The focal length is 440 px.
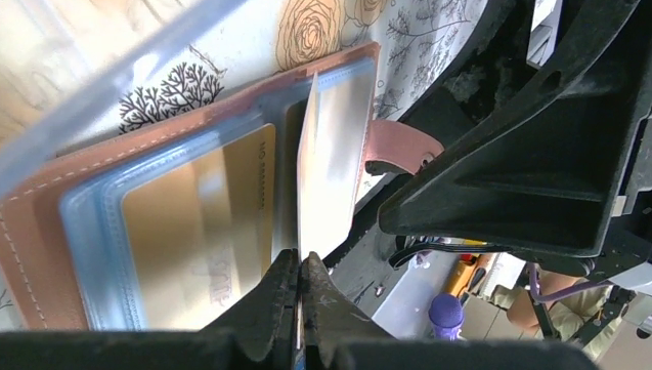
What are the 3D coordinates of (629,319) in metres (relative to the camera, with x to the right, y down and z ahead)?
(0.597, 0.264, 0.876)

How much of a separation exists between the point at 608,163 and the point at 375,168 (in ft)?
0.350

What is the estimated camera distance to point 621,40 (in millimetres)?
142

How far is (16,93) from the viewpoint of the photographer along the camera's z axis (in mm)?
81

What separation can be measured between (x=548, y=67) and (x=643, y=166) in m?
0.052

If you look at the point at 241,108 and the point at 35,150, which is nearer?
the point at 35,150

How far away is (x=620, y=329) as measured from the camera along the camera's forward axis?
0.938 m

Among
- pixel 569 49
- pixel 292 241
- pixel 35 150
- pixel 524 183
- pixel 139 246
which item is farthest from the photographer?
pixel 292 241

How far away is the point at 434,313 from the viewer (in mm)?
642

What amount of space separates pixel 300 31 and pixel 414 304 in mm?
444

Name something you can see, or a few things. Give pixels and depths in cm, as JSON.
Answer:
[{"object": "credit card", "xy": [334, 164], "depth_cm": 19.3}]

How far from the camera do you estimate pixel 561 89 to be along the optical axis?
0.470 ft

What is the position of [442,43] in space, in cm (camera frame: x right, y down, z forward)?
(6.9, -8.3, 26.8)

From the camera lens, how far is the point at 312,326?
8.2 centimetres

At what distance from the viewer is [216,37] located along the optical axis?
11.8 centimetres

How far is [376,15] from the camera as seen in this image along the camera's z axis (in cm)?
18.6

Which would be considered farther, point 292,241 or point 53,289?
point 292,241

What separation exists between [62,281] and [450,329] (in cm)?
62.3
